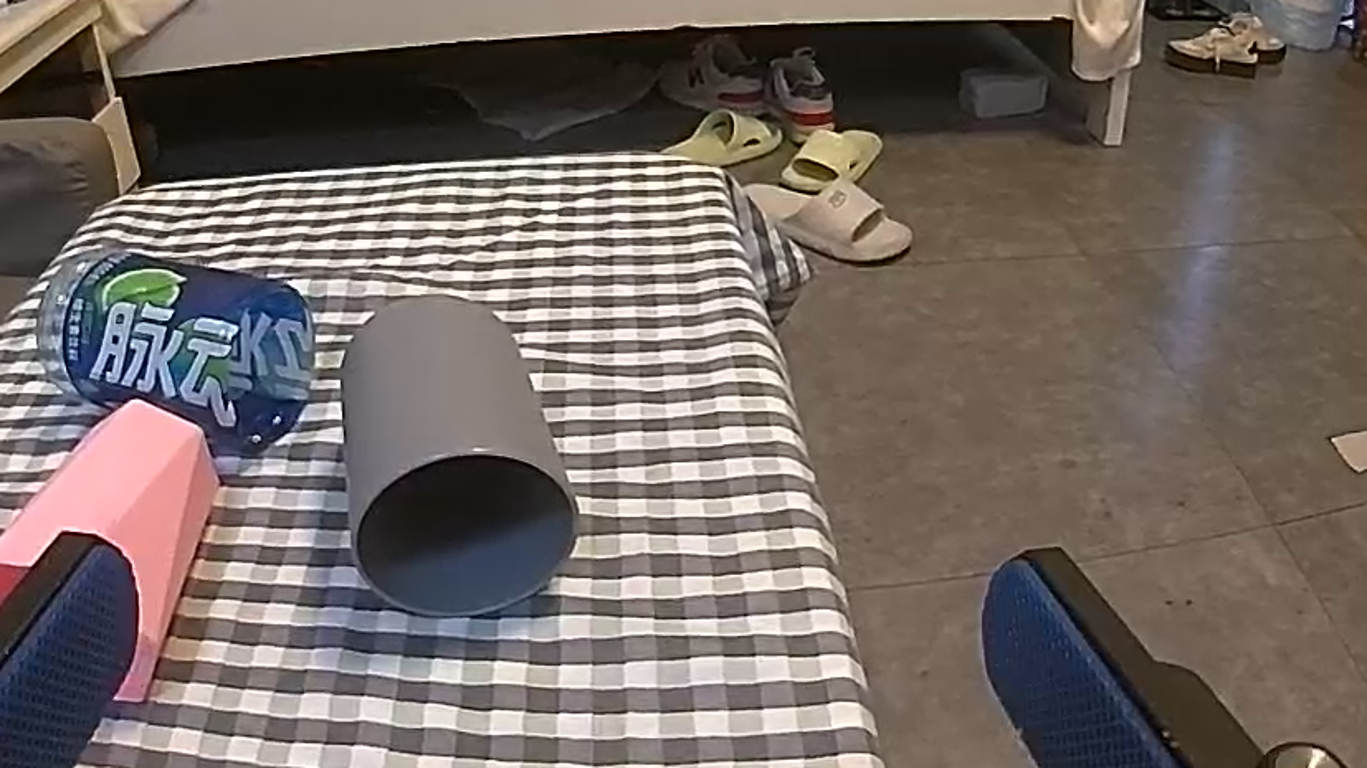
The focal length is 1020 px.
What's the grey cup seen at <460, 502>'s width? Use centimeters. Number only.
6.4

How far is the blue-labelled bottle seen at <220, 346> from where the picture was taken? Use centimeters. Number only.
36.7

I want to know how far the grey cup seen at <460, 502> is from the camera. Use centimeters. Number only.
34.2

